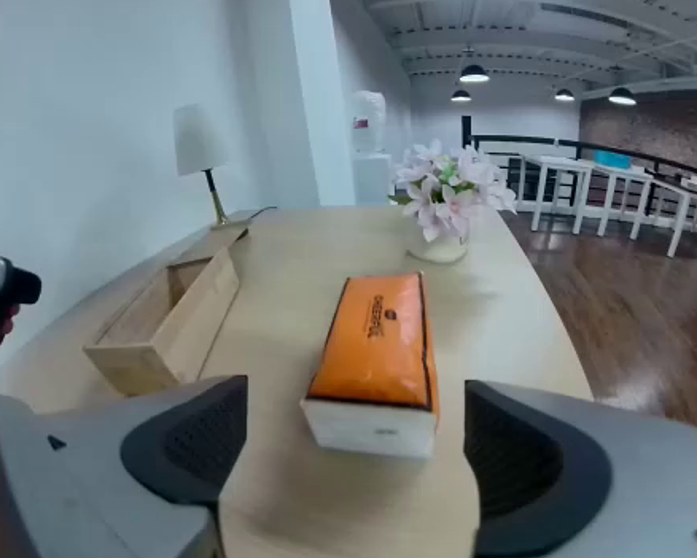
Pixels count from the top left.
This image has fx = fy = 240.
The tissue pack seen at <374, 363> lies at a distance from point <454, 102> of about 5508 mm.
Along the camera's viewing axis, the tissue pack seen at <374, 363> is 154 mm out.
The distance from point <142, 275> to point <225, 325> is 427 mm.
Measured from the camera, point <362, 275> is 400 mm away.
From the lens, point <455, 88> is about 3684 mm away.
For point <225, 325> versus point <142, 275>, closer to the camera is point <225, 325>.
